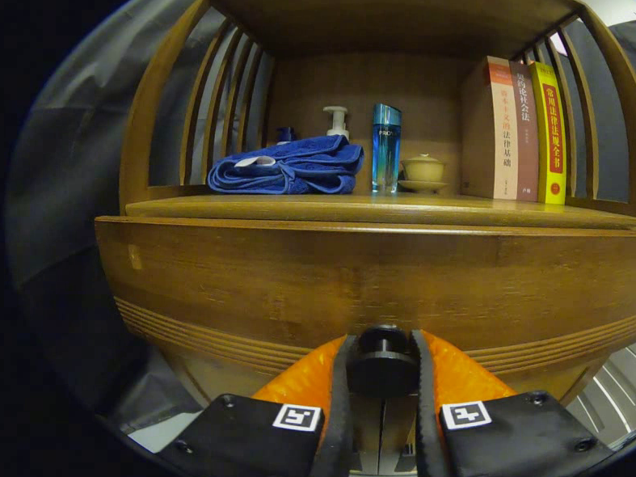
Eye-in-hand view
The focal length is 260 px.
Tell me how far into the scene the countertop at x=379, y=209 sits, measured from the camera. 0.174 meters
Tell me: the spot at pixel x=321, y=124 or the spot at pixel x=169, y=258, which is nearer the camera? the spot at pixel x=169, y=258
How much distance separates the camera from the spot at pixel x=213, y=100? 0.359 meters
How far from the wooden drawer at x=379, y=288 is the countertop at x=379, y=209? 0.060 meters
Depth-wise, how much farther is the spot at pixel x=195, y=182 than the spot at pixel x=267, y=352? 0.183 meters
Quick one: the spot at pixel x=395, y=306 nearer the lens than the spot at pixel x=475, y=184? yes
